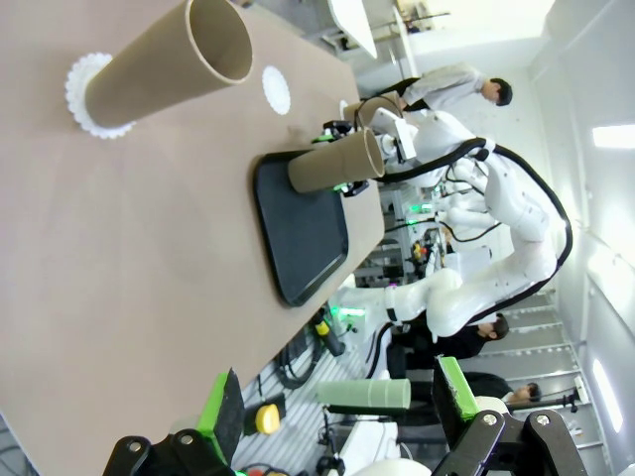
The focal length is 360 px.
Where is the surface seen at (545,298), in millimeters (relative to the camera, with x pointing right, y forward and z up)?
(3444, 4624, -834)

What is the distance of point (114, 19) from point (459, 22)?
14.335ft

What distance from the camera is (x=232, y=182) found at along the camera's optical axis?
19.60 inches

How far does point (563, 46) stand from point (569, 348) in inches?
144.31

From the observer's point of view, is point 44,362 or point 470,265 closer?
point 44,362

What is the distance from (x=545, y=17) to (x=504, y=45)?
70.6 centimetres

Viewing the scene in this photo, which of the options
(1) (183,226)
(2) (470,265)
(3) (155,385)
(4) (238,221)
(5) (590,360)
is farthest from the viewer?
(5) (590,360)

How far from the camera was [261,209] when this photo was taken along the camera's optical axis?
538 millimetres

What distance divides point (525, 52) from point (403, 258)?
3.29 meters

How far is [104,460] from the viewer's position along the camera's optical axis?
257mm

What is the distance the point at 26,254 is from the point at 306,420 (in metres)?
0.84

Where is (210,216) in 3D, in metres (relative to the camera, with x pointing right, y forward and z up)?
(-0.134, 0.450, 0.034)

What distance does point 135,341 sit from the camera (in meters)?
0.32

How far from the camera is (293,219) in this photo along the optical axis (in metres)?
0.65

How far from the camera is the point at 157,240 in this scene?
0.37m

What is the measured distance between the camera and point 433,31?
136.88 inches

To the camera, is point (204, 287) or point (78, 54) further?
point (204, 287)

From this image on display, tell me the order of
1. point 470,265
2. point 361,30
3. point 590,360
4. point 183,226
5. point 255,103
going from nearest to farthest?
point 183,226, point 255,103, point 361,30, point 470,265, point 590,360

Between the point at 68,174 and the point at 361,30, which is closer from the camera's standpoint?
the point at 68,174

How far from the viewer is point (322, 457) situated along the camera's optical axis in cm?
91.7

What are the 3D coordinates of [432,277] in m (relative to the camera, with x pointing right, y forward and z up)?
(0.350, 1.046, -0.101)

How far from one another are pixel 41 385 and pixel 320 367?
862mm

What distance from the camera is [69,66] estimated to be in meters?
0.26
